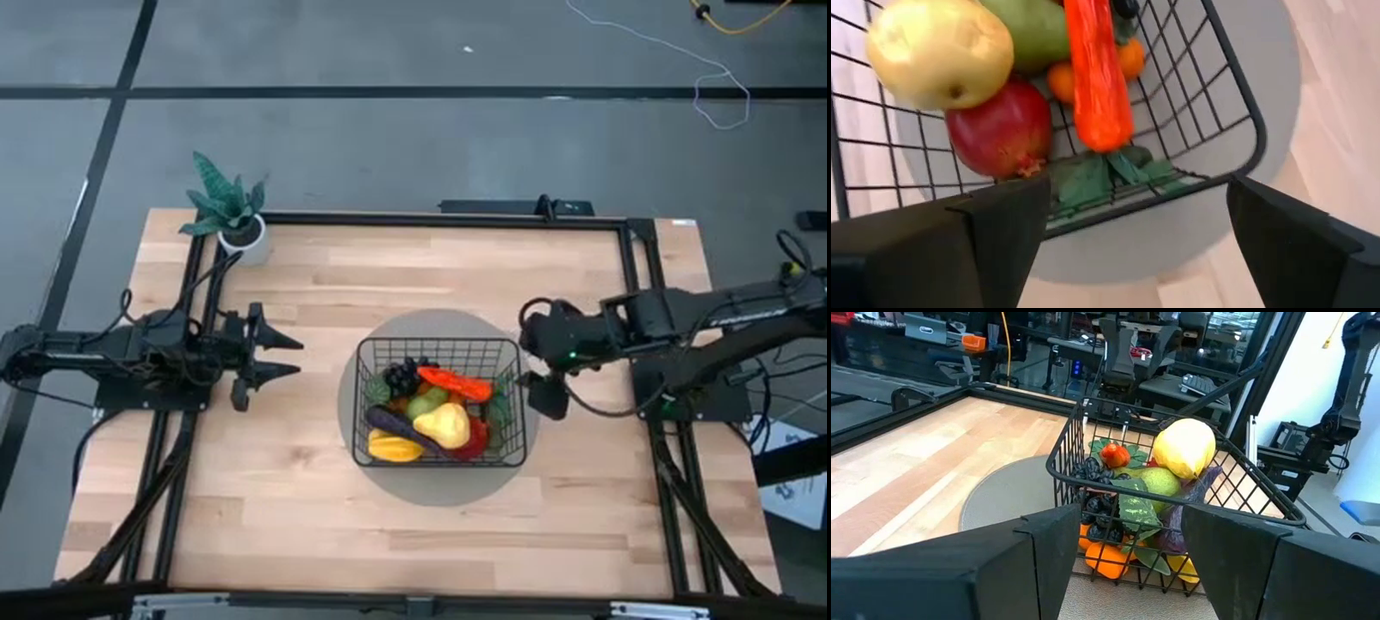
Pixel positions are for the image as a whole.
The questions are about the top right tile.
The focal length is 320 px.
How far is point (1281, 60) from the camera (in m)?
0.29
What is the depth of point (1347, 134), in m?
0.27
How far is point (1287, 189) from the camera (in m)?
0.27
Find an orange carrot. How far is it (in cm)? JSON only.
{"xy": [1094, 57], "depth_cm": 21.8}
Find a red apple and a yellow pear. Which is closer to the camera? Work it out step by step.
Red apple: at (1000, 127), depth ≈ 23.0 cm
Yellow pear: at (934, 43), depth ≈ 16.9 cm
Compare the depths: 16.9 < 23.0
Closer to the camera: yellow pear
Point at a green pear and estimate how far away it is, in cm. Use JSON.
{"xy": [1024, 18], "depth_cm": 23.1}
